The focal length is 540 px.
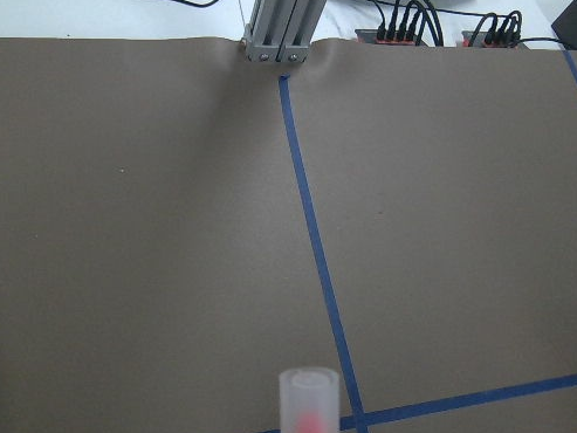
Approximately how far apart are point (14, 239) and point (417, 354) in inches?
14.15

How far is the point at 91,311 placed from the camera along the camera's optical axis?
1.420 feet

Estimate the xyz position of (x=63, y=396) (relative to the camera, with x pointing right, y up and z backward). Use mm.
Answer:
(-169, -135, -401)

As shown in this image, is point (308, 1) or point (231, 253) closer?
point (231, 253)

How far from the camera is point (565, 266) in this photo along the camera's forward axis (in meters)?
0.571

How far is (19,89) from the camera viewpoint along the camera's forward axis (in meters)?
0.501

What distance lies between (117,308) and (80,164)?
0.139 metres

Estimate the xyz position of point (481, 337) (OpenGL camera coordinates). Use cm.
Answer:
(18.0, -11.3, -51.0)

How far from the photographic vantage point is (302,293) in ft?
1.593

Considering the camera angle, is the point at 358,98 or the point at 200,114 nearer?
the point at 200,114

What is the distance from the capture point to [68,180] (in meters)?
0.475

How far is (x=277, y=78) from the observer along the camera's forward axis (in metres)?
0.580

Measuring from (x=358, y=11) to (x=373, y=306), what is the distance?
49.6 cm

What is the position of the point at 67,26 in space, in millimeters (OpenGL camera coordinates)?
(-278, 239, -677)

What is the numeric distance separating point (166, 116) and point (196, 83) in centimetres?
5.2

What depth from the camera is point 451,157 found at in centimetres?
59.5

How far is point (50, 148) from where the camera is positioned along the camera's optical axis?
48.4 centimetres

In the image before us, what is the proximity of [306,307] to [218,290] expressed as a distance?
79 mm

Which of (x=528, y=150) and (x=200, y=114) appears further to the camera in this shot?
(x=528, y=150)

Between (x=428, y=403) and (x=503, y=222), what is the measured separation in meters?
0.214

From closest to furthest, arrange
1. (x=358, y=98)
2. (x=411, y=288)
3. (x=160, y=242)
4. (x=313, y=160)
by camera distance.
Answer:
(x=160, y=242) → (x=411, y=288) → (x=313, y=160) → (x=358, y=98)

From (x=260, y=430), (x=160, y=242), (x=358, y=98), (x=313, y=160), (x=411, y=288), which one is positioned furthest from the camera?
(x=358, y=98)

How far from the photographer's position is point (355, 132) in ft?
1.894
